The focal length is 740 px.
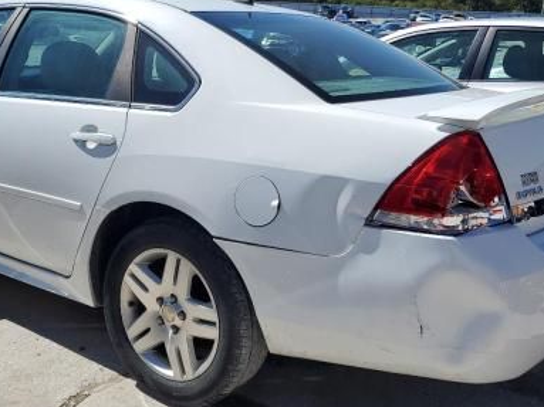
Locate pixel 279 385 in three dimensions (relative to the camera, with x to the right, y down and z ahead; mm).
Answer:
(26, 747, 3098)

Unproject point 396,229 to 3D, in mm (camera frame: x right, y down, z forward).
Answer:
(370, 75, 2248)

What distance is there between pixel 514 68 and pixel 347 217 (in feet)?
11.1

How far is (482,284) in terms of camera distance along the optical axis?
222 centimetres

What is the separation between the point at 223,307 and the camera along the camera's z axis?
2.57 m

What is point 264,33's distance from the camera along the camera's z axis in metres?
3.01

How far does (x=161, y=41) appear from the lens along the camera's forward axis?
9.30 ft

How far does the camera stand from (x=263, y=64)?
2.67 m

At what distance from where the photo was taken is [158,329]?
9.38 ft

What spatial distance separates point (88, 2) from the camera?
3.17 meters

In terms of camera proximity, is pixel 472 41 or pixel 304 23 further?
pixel 472 41

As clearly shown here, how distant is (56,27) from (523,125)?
2009 mm

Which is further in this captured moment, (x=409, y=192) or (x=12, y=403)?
(x=12, y=403)

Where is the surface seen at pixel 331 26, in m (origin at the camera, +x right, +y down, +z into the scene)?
(0.29, -0.86, 3.56)

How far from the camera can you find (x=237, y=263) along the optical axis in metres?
2.49

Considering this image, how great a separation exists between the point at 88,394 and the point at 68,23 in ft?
5.22

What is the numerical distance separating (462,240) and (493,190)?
21cm

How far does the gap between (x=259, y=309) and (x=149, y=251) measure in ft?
1.65

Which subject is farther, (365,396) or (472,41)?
(472,41)

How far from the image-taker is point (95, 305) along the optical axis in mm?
3057

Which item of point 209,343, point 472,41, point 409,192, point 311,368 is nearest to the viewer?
point 409,192

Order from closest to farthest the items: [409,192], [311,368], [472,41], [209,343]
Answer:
[409,192]
[209,343]
[311,368]
[472,41]

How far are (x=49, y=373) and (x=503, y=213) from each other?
6.32 feet
